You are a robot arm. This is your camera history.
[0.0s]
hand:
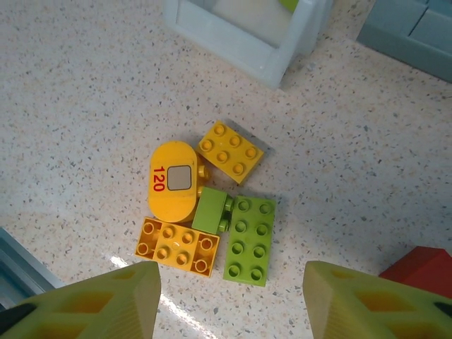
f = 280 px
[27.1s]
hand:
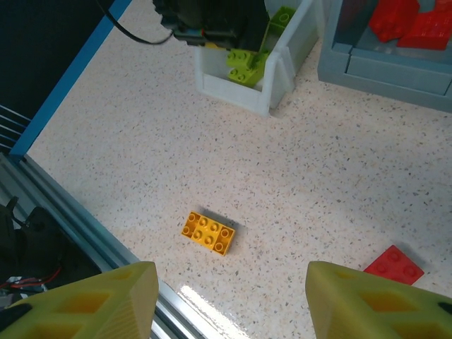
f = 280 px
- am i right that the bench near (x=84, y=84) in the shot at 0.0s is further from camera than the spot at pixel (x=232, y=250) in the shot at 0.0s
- Yes
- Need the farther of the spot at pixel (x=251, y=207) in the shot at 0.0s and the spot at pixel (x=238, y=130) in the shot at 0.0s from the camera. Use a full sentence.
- When the spot at pixel (x=251, y=207) in the shot at 0.0s and the spot at pixel (x=238, y=130) in the shot at 0.0s are compared by camera distance, the farther is the spot at pixel (x=238, y=130) in the shot at 0.0s.
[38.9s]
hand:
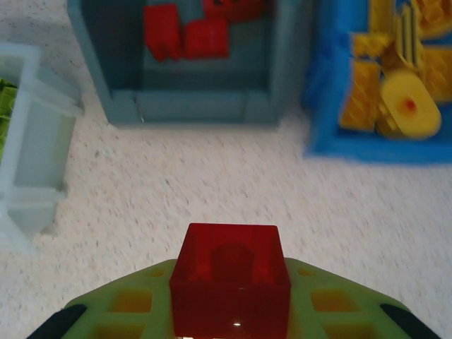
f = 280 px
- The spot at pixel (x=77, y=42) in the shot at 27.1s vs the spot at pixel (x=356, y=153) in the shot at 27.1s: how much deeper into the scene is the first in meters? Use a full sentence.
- From the camera, the spot at pixel (x=77, y=42) in the shot at 27.1s is more distant than the spot at pixel (x=356, y=153) in the shot at 27.1s by 0.312 m.
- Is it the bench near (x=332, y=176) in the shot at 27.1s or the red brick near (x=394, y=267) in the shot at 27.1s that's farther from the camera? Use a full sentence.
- Of the bench near (x=332, y=176) in the shot at 27.1s and the red brick near (x=394, y=267) in the shot at 27.1s, the camera is farther from the bench.
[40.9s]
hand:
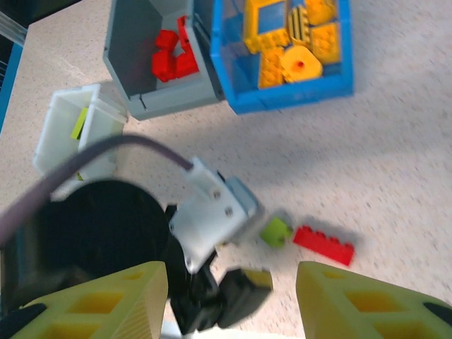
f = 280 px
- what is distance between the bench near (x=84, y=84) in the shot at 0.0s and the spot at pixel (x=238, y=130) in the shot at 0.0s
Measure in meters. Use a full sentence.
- distance from the bench near (x=84, y=84) in the shot at 0.0s to the spot at pixel (x=238, y=130) in the shot at 0.0s is roughly 0.165 m
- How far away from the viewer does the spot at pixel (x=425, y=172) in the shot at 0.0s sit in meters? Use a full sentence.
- Along the camera's viewing axis, the spot at pixel (x=425, y=172) in the shot at 0.0s is 0.215 m out.
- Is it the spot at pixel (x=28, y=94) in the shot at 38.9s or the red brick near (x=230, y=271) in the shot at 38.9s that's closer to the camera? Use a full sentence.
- When the spot at pixel (x=28, y=94) in the shot at 38.9s and the red brick near (x=230, y=271) in the shot at 38.9s are compared by distance to the camera, the closer is the red brick near (x=230, y=271) in the shot at 38.9s.
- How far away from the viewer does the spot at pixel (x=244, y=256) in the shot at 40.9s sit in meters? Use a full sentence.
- The camera sees the spot at pixel (x=244, y=256) in the shot at 40.9s at a depth of 0.360 m.
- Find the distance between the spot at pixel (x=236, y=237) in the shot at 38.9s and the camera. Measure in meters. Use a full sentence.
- The distance from the camera to the spot at pixel (x=236, y=237) in the shot at 38.9s comes out to 0.090 m.
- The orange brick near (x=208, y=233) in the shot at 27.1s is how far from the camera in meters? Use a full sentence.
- The orange brick near (x=208, y=233) in the shot at 27.1s lies at roughly 0.319 m from the camera.
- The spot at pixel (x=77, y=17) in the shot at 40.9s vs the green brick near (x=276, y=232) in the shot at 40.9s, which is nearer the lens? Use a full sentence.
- When the spot at pixel (x=77, y=17) in the shot at 40.9s and the green brick near (x=276, y=232) in the shot at 40.9s are compared by distance to the camera, the closer is the green brick near (x=276, y=232) in the shot at 40.9s.
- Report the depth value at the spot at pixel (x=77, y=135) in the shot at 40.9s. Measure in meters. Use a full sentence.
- The spot at pixel (x=77, y=135) in the shot at 40.9s appears at a camera distance of 0.508 m.
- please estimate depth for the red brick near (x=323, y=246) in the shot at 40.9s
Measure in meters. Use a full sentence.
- The distance from the camera to the red brick near (x=323, y=246) in the shot at 40.9s comes out to 0.296 m.
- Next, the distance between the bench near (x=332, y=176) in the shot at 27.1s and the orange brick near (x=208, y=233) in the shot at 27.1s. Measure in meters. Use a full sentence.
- Measured point to point, the bench near (x=332, y=176) in the shot at 27.1s and the orange brick near (x=208, y=233) in the shot at 27.1s are 0.153 m apart.
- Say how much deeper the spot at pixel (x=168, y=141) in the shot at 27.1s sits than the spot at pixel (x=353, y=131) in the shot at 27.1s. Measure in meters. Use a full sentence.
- The depth of the spot at pixel (x=168, y=141) in the shot at 27.1s minus the depth of the spot at pixel (x=353, y=131) in the shot at 27.1s comes out to 0.103 m.
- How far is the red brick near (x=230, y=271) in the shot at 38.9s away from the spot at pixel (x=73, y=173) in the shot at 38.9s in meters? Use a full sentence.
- From the red brick near (x=230, y=271) in the shot at 38.9s to the spot at pixel (x=73, y=173) in the shot at 38.9s it is 0.268 m.
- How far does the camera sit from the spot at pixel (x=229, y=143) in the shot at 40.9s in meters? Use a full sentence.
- The depth of the spot at pixel (x=229, y=143) in the shot at 40.9s is 0.412 m.
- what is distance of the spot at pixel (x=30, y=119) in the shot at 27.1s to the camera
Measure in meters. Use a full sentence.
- The scene depth at the spot at pixel (x=30, y=119) in the shot at 27.1s is 0.607 m.
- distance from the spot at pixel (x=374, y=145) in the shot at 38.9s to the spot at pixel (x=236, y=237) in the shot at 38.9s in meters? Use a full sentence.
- In the real scene, the spot at pixel (x=374, y=145) in the shot at 38.9s and the spot at pixel (x=236, y=237) in the shot at 38.9s are separated by 0.181 m, point to point.
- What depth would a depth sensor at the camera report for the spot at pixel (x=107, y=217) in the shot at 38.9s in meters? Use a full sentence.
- The distance from the camera to the spot at pixel (x=107, y=217) in the shot at 38.9s comes out to 0.286 m.
